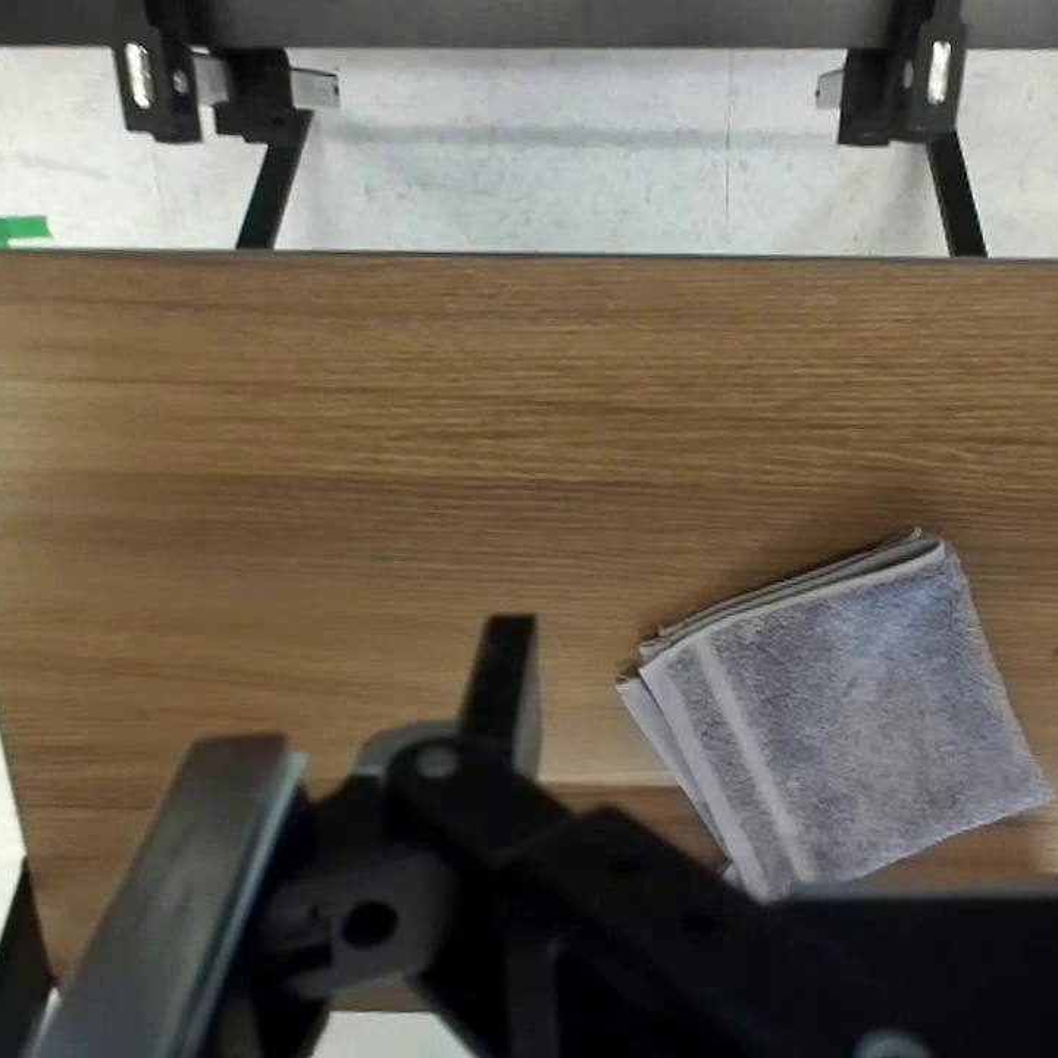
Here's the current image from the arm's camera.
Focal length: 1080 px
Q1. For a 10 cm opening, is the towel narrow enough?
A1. no

